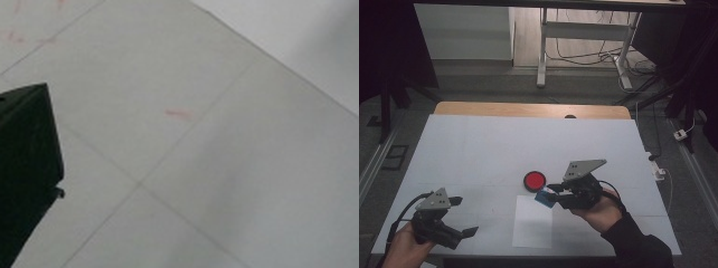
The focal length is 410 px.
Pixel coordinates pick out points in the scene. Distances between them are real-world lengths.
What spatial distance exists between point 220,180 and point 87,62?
95 mm

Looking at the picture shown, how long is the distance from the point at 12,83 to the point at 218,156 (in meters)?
0.109

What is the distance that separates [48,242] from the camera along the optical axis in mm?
177

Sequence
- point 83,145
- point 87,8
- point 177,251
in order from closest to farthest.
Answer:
point 177,251 < point 83,145 < point 87,8

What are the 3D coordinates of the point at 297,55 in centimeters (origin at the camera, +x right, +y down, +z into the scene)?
(6.9, -4.6, 23.1)

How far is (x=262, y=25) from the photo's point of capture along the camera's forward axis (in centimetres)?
24.0

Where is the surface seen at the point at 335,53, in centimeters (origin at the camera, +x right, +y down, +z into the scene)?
(9.3, -4.8, 23.3)

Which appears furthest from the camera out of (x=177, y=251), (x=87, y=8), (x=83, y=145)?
(x=87, y=8)

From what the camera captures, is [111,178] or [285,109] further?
[285,109]

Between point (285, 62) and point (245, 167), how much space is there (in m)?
0.071

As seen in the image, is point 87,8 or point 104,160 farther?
point 87,8

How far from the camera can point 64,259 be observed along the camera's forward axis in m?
0.174

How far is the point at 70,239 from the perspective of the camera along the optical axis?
17.8 centimetres

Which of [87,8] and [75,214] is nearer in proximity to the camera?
[75,214]

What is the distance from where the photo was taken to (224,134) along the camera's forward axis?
20.4 centimetres

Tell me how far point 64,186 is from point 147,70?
0.074 meters

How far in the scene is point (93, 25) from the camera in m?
0.234

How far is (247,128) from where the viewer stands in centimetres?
20.6

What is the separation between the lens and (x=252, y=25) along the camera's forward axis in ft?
0.786

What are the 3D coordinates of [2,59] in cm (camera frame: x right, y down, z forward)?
(-8.9, -3.8, 22.1)

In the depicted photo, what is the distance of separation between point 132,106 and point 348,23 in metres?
0.144

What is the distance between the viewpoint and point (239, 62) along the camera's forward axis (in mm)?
227
